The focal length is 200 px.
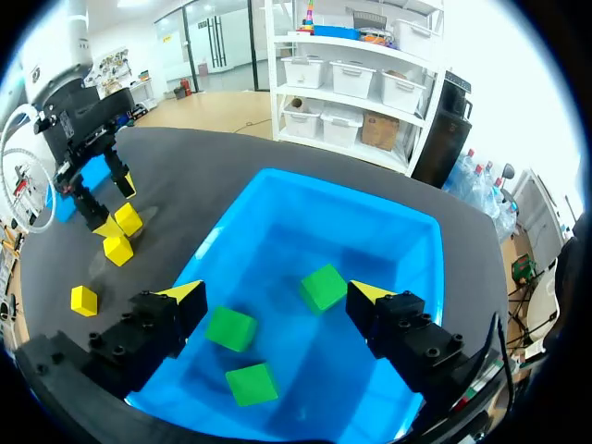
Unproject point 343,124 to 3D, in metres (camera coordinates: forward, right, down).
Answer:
(1.205, 0.409, -0.635)

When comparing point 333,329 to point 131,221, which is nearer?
point 333,329

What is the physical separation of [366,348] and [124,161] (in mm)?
578

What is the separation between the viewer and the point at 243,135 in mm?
363

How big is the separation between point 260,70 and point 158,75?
7.825 ft

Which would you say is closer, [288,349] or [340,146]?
[288,349]

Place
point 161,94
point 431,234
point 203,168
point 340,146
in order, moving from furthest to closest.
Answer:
point 161,94, point 340,146, point 203,168, point 431,234

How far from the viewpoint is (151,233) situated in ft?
0.718

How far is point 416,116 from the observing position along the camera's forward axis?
942mm

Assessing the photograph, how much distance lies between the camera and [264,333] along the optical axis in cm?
14.8

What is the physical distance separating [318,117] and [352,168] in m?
1.224

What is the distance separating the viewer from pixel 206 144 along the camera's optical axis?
1.148ft

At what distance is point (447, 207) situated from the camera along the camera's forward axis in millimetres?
232

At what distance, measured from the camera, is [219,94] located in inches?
112.96

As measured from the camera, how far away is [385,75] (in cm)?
83.4

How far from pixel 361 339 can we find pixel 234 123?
7.468ft

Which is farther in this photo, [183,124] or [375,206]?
[183,124]

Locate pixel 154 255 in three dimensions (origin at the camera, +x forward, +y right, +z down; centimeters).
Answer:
(19.8, -16.0, 4.9)

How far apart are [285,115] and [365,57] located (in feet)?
2.838

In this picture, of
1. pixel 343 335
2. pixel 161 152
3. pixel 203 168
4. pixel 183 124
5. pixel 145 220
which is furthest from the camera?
pixel 183 124

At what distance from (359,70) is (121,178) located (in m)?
1.283

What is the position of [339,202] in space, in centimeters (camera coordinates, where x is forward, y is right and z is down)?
(16.2, 4.7, -1.2)

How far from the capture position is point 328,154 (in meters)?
0.312
